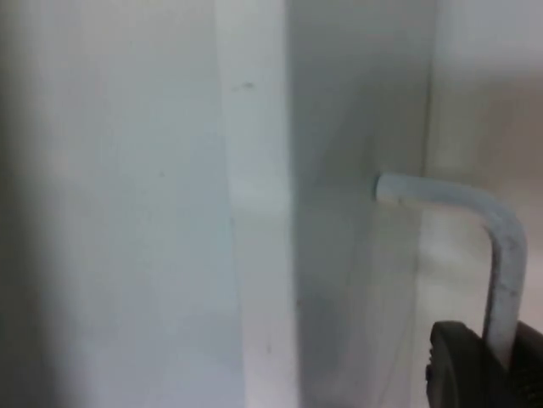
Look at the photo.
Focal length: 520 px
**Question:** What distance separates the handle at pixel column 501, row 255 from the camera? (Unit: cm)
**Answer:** I'd estimate 10.3 cm.

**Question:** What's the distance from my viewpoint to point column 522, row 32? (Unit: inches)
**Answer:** Around 5.0 in.

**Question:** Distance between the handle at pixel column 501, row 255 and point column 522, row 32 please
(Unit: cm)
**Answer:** approx 5.9 cm

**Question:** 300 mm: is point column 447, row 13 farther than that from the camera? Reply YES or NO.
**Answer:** NO

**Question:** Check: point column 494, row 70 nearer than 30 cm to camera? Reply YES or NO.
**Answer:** YES

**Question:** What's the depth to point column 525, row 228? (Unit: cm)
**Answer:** Maybe 13.9 cm.

